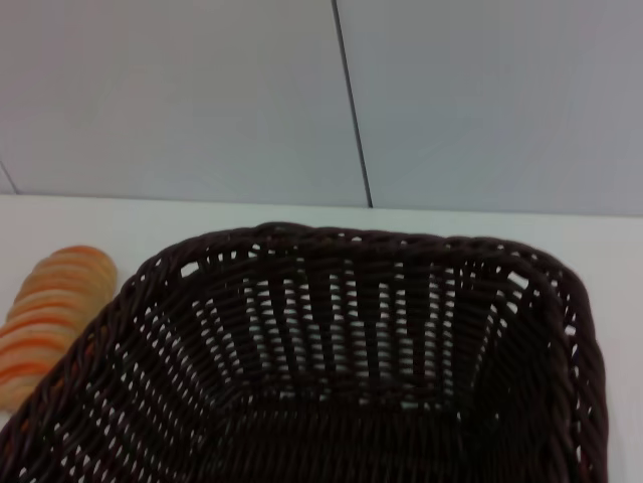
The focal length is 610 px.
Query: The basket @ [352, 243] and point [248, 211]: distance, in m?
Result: about 0.268 m
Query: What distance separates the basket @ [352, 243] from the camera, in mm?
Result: about 303 mm
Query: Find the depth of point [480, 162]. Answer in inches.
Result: about 17.9 in
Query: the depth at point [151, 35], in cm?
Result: about 46.9 cm
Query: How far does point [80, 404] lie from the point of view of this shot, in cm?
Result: about 26.3 cm
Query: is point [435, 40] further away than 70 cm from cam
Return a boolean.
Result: false
